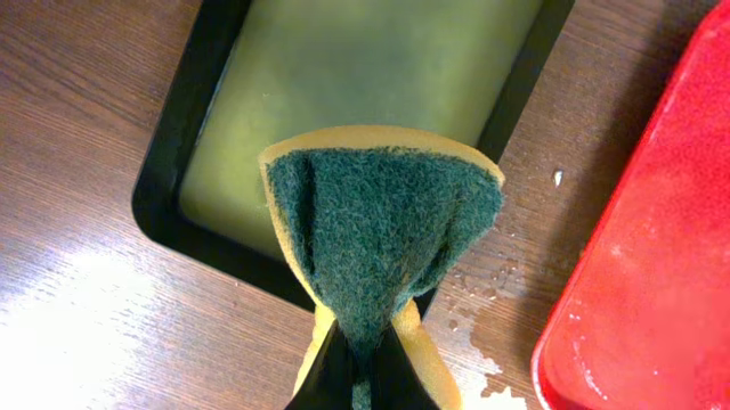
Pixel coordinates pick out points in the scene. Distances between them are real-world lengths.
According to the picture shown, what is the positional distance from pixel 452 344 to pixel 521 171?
0.424 ft

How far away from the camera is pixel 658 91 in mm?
236

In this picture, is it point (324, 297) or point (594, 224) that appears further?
point (594, 224)

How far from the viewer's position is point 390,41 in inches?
9.41

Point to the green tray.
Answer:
(343, 68)

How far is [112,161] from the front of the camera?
259 millimetres

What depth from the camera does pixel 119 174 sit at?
0.26 m

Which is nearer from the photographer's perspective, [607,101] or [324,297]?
[324,297]

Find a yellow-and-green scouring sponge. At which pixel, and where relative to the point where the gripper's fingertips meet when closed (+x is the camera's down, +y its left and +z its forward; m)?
(381, 228), offset (-0.029, -0.004, -0.018)

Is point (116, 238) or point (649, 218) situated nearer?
point (649, 218)

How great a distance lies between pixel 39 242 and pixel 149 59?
0.514ft

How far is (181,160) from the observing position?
0.24 meters

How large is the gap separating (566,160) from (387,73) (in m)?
0.13

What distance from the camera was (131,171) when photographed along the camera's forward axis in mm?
259

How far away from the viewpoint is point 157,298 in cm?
26.7

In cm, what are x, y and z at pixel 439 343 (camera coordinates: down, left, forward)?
(9.7, -5.2, 26.1)

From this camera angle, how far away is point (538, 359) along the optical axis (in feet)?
0.80

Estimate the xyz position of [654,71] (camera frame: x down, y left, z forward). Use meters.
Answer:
(-0.087, -0.185, 0.235)

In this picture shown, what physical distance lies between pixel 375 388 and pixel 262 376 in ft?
0.79
